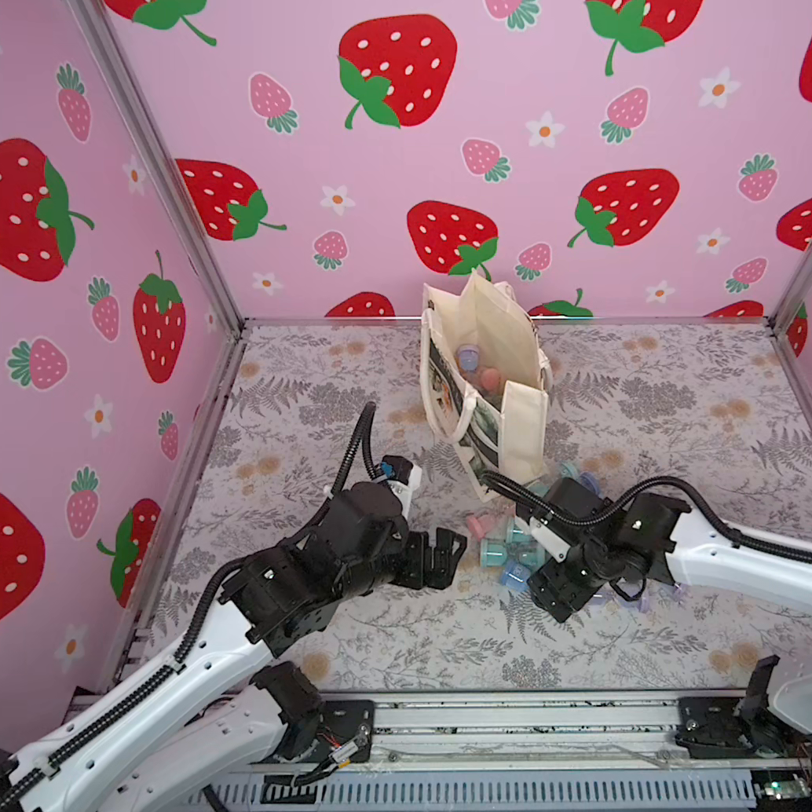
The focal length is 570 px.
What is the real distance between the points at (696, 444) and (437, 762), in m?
0.660
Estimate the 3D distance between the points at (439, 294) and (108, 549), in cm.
62.9
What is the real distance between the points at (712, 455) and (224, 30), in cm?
104.2
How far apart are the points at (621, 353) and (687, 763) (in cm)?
70.5
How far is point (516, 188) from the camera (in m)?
1.035
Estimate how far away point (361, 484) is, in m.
0.589
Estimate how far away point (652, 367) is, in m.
1.157
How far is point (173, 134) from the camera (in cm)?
95.8
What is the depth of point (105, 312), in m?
0.849
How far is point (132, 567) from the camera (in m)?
0.916
